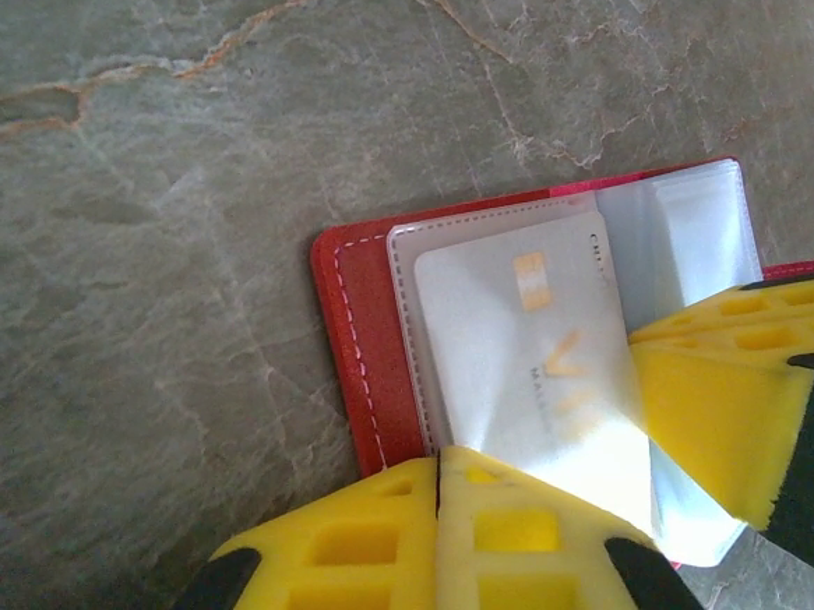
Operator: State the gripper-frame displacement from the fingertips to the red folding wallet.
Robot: It needs 1.6 cm left, 3.6 cm up and 1.2 cm forward.
